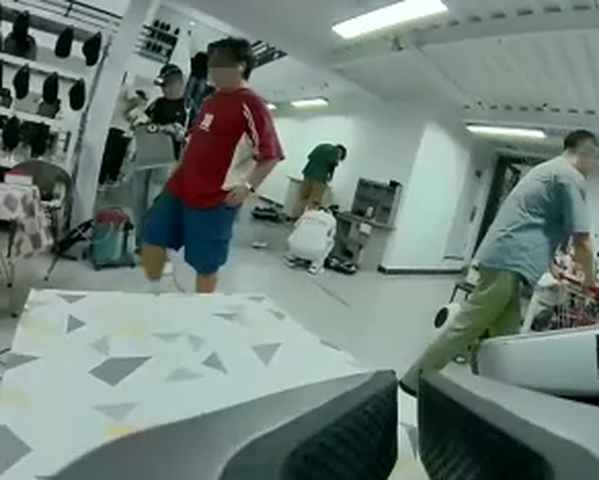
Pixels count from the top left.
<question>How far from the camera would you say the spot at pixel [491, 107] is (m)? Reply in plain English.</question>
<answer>It's roughly 3.75 m from the lens.</answer>
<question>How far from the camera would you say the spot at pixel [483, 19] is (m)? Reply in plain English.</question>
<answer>It's roughly 2.01 m from the lens.</answer>
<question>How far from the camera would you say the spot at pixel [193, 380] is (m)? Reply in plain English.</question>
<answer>It's roughly 0.59 m from the lens.</answer>
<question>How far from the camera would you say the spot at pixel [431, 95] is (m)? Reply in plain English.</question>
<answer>It's roughly 3.95 m from the lens.</answer>
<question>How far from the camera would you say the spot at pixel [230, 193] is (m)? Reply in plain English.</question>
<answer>It's roughly 1.69 m from the lens.</answer>
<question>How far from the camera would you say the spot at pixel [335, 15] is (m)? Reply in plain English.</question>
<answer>It's roughly 2.95 m from the lens.</answer>
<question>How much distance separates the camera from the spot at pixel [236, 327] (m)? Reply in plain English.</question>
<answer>About 0.83 m.</answer>
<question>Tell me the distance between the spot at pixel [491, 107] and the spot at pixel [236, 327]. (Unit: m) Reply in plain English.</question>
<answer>Around 4.69 m.</answer>
